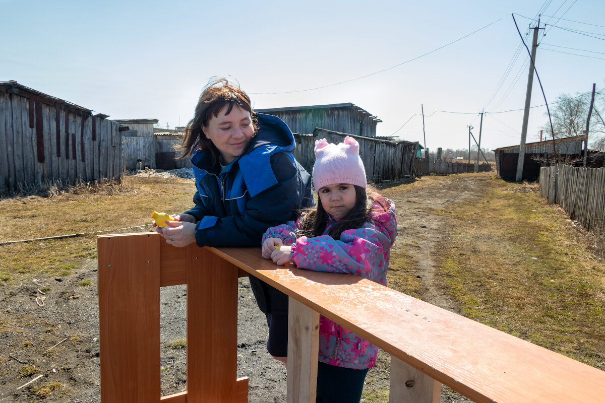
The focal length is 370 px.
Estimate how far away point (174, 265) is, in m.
2.049
